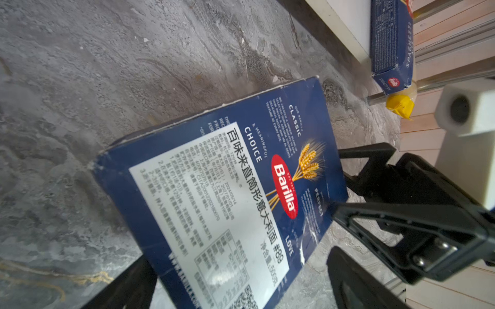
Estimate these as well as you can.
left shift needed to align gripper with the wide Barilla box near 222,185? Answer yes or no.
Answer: yes
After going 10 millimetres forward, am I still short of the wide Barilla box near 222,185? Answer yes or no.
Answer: yes
